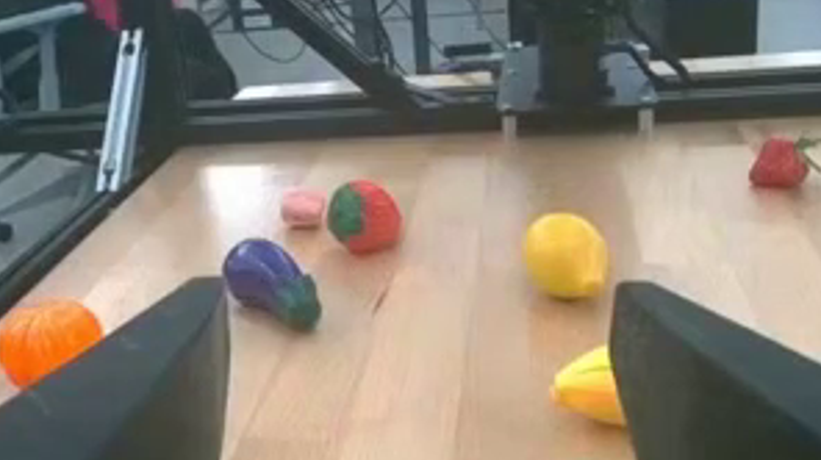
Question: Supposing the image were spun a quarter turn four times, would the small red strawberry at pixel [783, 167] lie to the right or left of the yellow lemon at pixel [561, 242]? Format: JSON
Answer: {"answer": "right"}

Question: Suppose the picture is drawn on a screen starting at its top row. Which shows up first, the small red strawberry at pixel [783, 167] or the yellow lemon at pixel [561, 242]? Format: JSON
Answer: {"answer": "the small red strawberry"}

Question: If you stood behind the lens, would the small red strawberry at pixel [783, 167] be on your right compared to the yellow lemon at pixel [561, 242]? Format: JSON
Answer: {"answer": "yes"}

